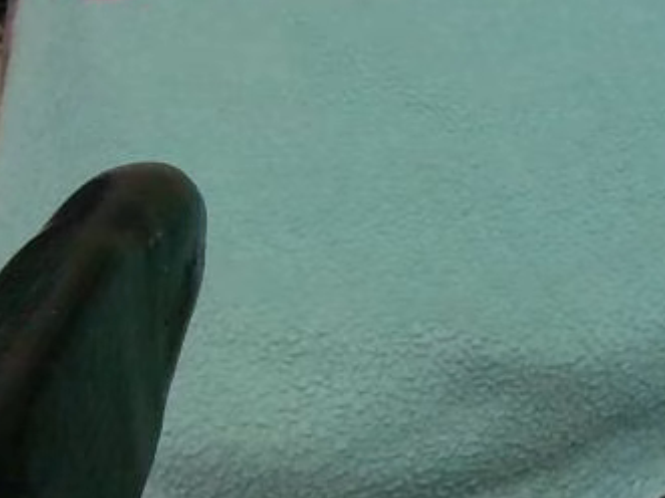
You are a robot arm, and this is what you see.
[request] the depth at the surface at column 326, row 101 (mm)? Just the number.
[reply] 246
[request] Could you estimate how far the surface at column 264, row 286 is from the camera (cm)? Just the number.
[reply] 20.8
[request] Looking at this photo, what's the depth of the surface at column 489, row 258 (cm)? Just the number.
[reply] 20.4
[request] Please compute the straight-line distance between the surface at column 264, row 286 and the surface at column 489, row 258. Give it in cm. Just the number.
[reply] 5.6
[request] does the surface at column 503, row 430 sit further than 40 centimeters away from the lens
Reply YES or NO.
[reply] NO
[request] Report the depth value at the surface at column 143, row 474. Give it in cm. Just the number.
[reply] 8.9
